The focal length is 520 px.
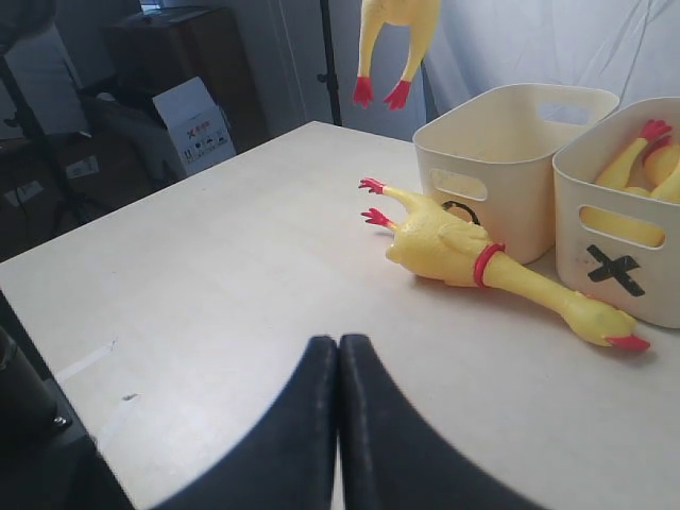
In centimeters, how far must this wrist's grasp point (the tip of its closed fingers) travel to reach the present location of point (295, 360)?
45.3

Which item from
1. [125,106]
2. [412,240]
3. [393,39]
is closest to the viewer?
[412,240]

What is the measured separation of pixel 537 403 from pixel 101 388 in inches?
17.66

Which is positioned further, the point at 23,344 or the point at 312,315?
the point at 23,344

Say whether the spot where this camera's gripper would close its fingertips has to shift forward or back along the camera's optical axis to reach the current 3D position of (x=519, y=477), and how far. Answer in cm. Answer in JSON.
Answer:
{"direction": "forward", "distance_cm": 28.9}

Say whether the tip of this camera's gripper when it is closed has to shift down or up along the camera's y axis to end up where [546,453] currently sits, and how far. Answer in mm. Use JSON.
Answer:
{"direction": "down", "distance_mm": 142}

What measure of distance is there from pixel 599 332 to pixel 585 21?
21.52 inches

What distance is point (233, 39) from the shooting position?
2.04 metres

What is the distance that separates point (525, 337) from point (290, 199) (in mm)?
481

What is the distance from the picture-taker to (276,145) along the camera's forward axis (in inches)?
44.78

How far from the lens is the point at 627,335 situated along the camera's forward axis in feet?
1.59

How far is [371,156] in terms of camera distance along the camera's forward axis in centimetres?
99.0

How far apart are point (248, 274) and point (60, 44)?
1959 millimetres

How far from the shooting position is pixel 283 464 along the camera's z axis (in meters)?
0.07

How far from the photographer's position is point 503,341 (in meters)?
0.53

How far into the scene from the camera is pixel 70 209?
1660 mm

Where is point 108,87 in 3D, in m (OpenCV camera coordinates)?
(-0.941, -0.595, 2.166)

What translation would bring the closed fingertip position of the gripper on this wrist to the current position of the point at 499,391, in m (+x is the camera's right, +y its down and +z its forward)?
(0.146, 0.111, 0.359)

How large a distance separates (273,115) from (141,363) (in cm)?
169.8

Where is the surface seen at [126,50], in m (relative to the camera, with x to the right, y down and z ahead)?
(-0.850, -0.734, 2.125)

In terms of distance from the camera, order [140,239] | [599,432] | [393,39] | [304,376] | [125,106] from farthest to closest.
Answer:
1. [125,106]
2. [393,39]
3. [140,239]
4. [599,432]
5. [304,376]

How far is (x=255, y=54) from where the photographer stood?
6.770 ft

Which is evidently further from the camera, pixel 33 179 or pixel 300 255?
pixel 33 179

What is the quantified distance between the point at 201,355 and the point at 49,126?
6.420 ft

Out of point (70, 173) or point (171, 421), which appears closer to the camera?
point (171, 421)

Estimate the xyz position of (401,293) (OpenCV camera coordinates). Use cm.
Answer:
(7.5, 7.3, 62.4)

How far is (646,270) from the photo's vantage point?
482mm
